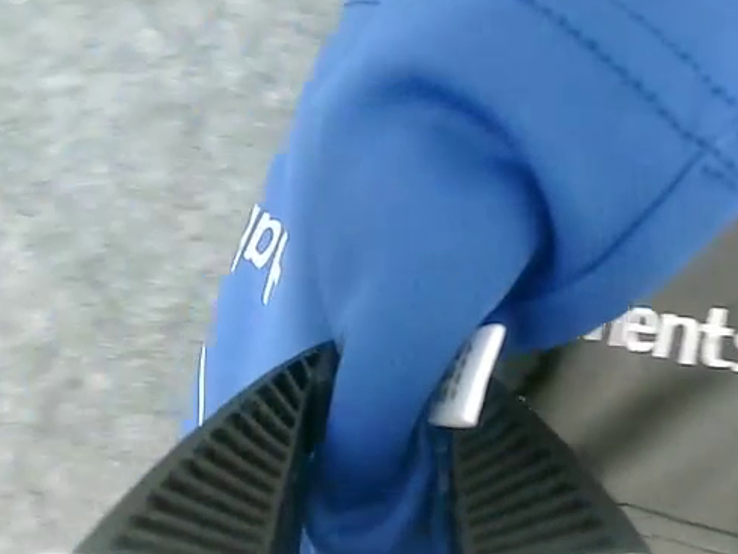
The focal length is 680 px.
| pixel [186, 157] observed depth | 217 mm. |
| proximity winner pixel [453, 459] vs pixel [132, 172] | Pixel [453, 459]. |
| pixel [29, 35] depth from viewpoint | 221 mm. |
